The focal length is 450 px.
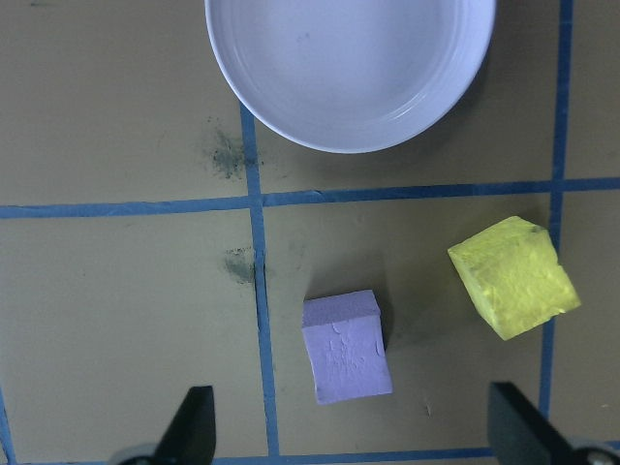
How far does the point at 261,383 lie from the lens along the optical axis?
39.1 centimetres

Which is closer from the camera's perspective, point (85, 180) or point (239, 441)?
point (85, 180)

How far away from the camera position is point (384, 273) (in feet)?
1.218

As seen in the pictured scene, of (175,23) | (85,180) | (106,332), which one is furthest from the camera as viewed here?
(106,332)

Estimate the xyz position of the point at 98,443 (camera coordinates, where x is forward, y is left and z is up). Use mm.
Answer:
(403, 196, -193)

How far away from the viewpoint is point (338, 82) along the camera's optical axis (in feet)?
1.105

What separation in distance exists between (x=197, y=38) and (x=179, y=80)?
0.112 feet

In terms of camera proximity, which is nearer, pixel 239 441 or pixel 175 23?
pixel 175 23

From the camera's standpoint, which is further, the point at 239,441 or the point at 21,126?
the point at 239,441

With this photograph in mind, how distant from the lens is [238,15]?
1.057 ft

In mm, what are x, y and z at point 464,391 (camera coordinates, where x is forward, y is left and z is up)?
(392, -130, -142)

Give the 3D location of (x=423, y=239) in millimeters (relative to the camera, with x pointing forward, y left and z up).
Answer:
(365, -88, -8)

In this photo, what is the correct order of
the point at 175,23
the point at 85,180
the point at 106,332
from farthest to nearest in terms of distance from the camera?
the point at 106,332 → the point at 85,180 → the point at 175,23

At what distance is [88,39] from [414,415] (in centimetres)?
40.6

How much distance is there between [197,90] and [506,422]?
0.306 metres

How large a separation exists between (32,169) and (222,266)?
16.9 centimetres

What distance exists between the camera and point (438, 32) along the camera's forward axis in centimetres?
32.8

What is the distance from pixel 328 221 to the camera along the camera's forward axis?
36.3 cm

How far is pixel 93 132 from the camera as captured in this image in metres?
0.349

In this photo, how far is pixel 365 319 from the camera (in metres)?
0.316

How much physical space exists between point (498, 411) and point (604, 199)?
29.5 cm

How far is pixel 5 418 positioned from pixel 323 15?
44.0cm

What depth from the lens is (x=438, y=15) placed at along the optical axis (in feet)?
1.070
